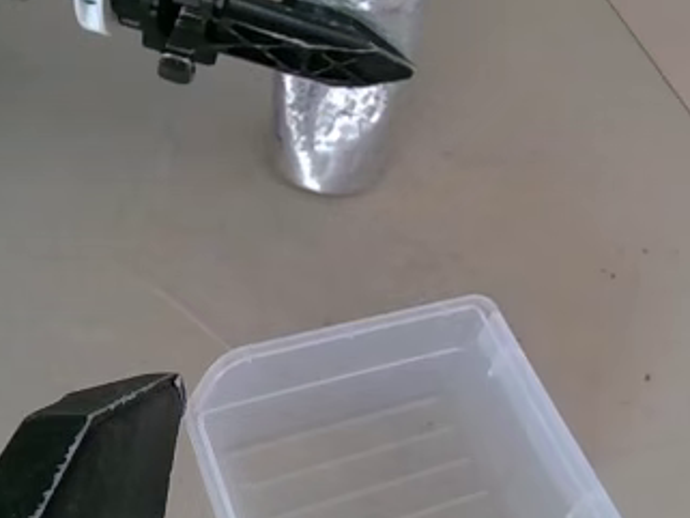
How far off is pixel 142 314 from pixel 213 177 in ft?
0.253

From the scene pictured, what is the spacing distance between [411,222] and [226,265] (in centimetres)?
8.4

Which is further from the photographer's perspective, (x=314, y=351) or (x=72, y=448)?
(x=314, y=351)

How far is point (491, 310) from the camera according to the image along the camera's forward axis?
306 millimetres

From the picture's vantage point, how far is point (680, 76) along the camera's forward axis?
1.570 feet

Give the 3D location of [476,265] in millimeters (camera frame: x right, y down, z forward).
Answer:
(56, 3, 361)

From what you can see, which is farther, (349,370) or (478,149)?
(478,149)

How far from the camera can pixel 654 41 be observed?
0.498m

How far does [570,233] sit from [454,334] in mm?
102

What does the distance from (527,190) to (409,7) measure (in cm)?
12.2

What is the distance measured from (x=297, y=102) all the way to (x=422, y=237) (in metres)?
0.079

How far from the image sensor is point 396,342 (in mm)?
299

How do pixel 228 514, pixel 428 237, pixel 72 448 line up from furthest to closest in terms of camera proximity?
pixel 428 237, pixel 228 514, pixel 72 448

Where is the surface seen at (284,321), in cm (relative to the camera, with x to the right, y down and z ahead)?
(-2.3, 2.4, 32.7)

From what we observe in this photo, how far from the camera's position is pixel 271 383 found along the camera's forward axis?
29.5 centimetres

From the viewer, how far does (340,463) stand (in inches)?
11.44

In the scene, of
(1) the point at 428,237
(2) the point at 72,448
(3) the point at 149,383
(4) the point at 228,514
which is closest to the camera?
(2) the point at 72,448

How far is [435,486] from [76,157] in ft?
0.664

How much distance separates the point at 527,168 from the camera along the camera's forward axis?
406 mm

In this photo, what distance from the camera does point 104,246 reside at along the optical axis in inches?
13.25

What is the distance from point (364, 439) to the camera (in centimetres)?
29.8

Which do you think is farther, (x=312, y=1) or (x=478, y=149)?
(x=478, y=149)

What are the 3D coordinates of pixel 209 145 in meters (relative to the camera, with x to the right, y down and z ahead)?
(-0.059, -0.050, 0.381)
